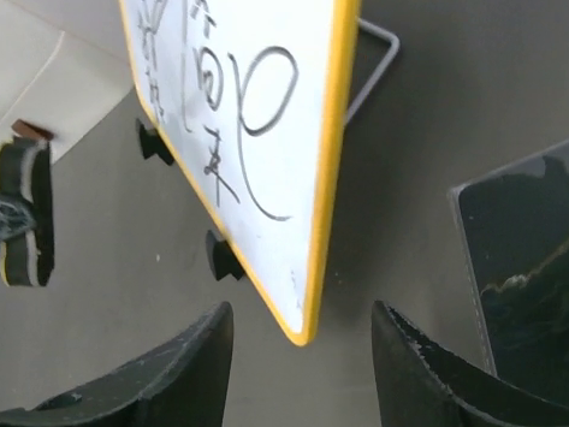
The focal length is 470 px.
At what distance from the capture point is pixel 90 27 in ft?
1.455

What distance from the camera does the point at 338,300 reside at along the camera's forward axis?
251 millimetres

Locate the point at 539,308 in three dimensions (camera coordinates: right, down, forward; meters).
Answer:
(0.101, 0.038, 0.178)

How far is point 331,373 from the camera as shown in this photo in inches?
9.47

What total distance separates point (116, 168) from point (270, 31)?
35.1cm

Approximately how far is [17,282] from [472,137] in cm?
23.6

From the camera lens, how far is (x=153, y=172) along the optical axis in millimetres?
426

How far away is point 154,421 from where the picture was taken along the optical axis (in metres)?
0.077

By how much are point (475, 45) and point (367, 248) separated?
0.117 metres

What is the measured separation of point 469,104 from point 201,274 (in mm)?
210

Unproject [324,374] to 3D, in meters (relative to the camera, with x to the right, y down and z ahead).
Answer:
(0.021, 0.085, 0.244)

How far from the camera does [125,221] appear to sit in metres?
0.438

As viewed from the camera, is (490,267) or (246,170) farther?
(246,170)

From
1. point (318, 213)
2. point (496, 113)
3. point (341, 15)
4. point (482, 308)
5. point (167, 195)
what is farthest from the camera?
point (167, 195)

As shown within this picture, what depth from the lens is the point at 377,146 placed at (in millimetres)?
263

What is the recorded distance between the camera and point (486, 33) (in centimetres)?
23.5

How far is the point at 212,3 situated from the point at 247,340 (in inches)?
7.35

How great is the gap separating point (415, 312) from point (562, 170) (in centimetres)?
8.8

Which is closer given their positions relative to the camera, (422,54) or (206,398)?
(206,398)

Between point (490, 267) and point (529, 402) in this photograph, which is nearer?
point (529, 402)

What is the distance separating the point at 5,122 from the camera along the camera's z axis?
1.732ft

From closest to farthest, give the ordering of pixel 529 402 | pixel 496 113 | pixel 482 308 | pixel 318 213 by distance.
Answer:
1. pixel 529 402
2. pixel 318 213
3. pixel 482 308
4. pixel 496 113

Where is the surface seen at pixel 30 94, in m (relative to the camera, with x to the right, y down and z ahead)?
(-0.254, -0.119, 0.496)
